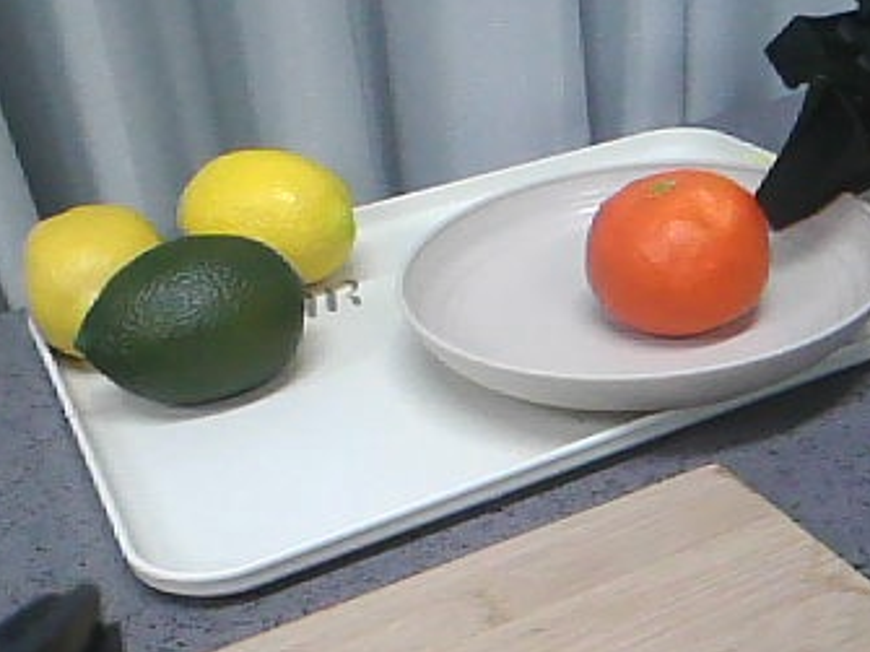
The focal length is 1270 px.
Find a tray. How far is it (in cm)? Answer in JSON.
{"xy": [235, 494], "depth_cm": 45.1}
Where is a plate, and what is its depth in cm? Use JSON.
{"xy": [499, 305], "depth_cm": 56.8}
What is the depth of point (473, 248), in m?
0.60
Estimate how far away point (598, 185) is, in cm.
62.4
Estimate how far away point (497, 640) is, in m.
0.35
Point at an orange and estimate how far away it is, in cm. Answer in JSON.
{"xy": [679, 245], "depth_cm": 48.2}
